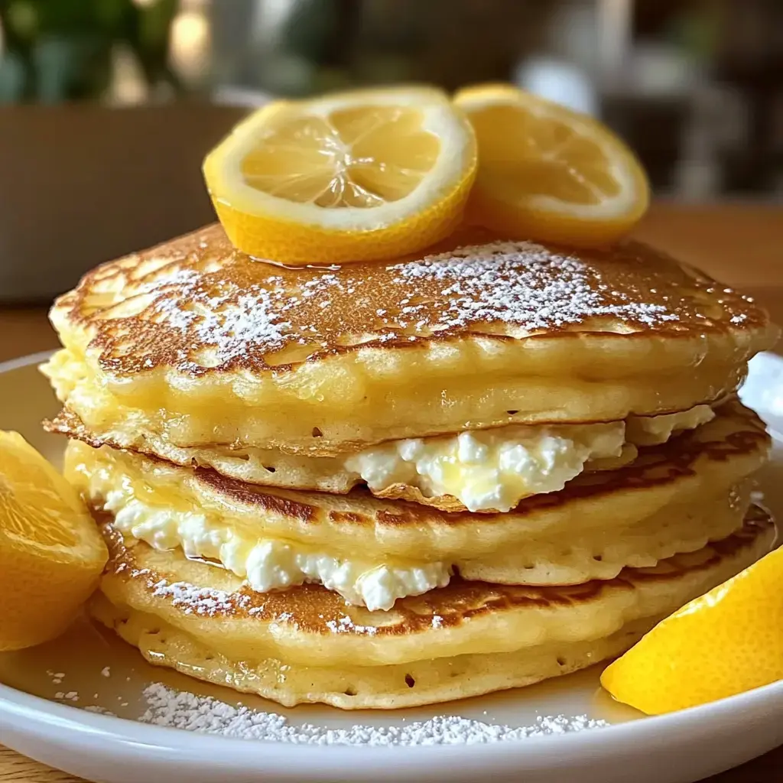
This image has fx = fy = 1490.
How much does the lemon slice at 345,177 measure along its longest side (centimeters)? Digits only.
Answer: 5.5
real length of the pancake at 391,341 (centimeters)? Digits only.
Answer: 13.7
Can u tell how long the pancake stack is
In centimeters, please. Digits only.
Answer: 13.2
